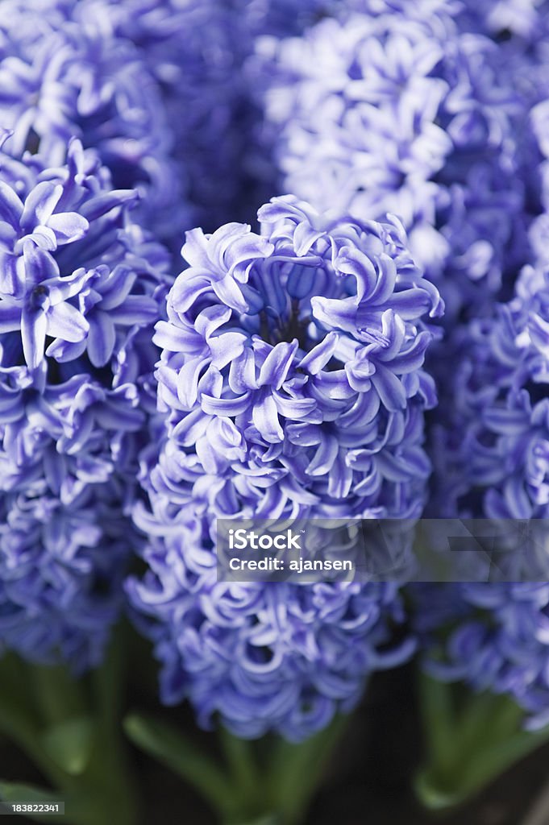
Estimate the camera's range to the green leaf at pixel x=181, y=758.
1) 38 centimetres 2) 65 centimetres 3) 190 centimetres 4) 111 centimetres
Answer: 1
